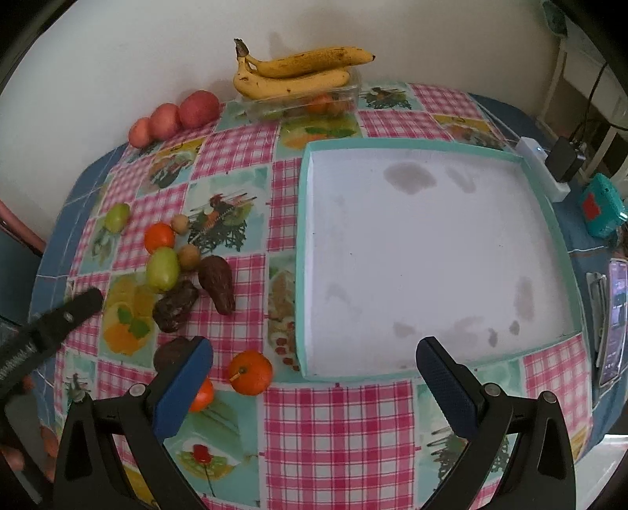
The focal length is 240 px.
<question>Depth reading at the spot at (178, 305)? Roughly is fine. Spell it out.</question>
<answer>Twenty centimetres.</answer>
<question>Can you tell how far the spot at (264, 408) is from the camera? Roughly is fine. Spell it out.</question>
<answer>Seventeen centimetres.</answer>
<question>Depth of the spot at (196, 160) from the viewer? Roughly is fine. Spell it out.</question>
<answer>Thirty-one centimetres.</answer>
<question>How far off is the spot at (178, 305) from the spot at (334, 225)? Roughly is fine. Spell it out.</question>
<answer>Sixteen centimetres.</answer>
<question>how far away is the spot at (157, 308) from the camera in this shot
Roughly is fine. Spell it out.</question>
<answer>Nineteen centimetres.</answer>
